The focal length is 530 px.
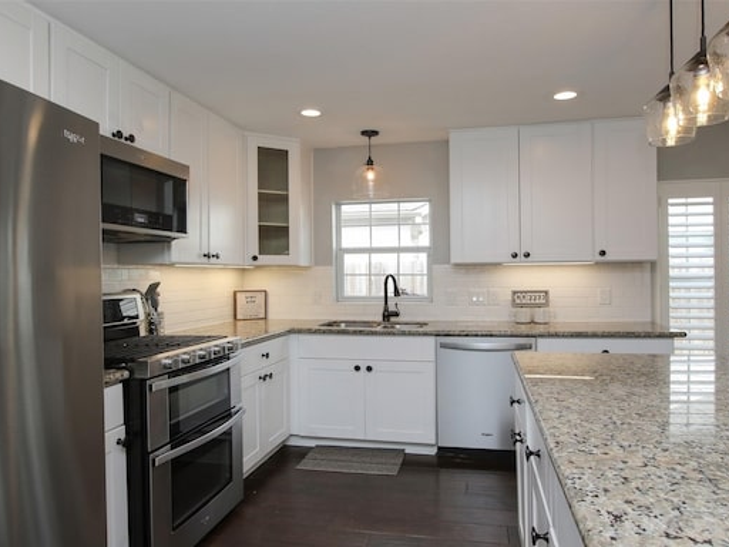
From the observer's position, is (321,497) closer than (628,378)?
No

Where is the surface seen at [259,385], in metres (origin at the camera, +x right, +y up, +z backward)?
(-0.65, -0.69, -3.27)

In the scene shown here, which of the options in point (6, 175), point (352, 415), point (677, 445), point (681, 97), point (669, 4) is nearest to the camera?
point (677, 445)

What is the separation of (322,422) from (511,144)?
2.38 meters

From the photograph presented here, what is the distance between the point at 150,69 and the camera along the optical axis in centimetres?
267

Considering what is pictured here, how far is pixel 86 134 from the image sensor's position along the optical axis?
5.62 feet

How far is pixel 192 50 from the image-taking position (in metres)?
2.47

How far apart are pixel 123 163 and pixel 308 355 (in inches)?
73.8

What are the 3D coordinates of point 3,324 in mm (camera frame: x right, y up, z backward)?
(-932, -130, -1362)

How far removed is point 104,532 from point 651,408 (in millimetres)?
1793

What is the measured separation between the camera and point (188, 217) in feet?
9.89

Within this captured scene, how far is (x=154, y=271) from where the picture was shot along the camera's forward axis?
330 centimetres

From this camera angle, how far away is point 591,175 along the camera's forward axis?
3695 millimetres

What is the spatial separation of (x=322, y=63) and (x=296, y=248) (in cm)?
171

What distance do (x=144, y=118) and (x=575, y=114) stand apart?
8.81 feet

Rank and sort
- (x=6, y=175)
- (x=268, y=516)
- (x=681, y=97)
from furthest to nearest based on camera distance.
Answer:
(x=268, y=516) → (x=681, y=97) → (x=6, y=175)

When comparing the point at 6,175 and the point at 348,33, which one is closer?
the point at 6,175

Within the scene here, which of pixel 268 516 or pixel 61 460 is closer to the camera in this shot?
pixel 61 460

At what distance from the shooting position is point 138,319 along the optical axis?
2863 mm

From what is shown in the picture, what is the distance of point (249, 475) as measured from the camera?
127 inches

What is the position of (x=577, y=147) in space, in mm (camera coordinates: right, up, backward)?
(1483, 878, -3714)

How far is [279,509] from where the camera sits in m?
2.80

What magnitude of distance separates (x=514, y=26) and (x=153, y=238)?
6.67 feet
